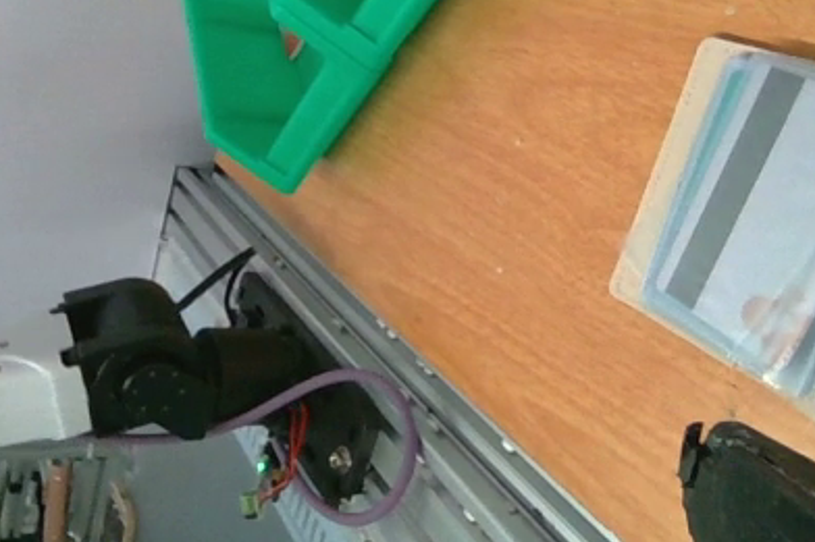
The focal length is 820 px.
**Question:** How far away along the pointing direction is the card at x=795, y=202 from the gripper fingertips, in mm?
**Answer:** 154mm

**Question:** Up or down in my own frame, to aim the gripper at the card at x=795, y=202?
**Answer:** down

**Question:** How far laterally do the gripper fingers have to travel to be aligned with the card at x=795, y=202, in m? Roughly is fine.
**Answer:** right: 0.15m

